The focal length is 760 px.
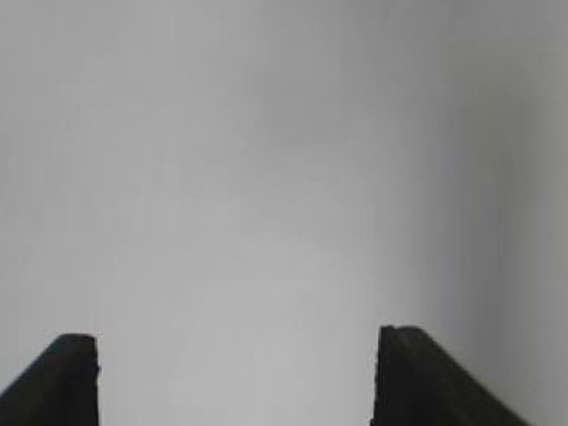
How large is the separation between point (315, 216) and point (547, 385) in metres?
0.122

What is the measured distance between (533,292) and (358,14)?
13.9cm

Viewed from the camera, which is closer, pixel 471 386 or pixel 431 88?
pixel 471 386

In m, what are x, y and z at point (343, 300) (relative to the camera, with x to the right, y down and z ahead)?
(0.026, 0.038, 0.333)

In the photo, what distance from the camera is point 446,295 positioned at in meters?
0.330

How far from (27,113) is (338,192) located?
143mm

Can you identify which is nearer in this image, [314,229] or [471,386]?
[471,386]

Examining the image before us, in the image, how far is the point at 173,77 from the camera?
33.0cm

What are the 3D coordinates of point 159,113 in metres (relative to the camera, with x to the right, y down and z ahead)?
(-0.055, -0.044, 0.332)

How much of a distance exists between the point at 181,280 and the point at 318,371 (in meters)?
0.073

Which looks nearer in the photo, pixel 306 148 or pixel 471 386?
pixel 471 386

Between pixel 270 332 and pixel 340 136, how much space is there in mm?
92

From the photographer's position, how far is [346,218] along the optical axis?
330mm

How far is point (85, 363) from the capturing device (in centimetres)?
10.7

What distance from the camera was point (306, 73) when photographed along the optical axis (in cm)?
32.7

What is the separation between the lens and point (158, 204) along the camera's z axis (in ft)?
1.098

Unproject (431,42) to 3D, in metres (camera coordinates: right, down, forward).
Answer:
(0.061, -0.071, 0.323)

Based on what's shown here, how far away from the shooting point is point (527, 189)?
0.325 meters

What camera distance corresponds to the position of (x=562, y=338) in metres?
0.329

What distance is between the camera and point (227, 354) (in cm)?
33.8

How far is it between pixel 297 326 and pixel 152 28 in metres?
0.145
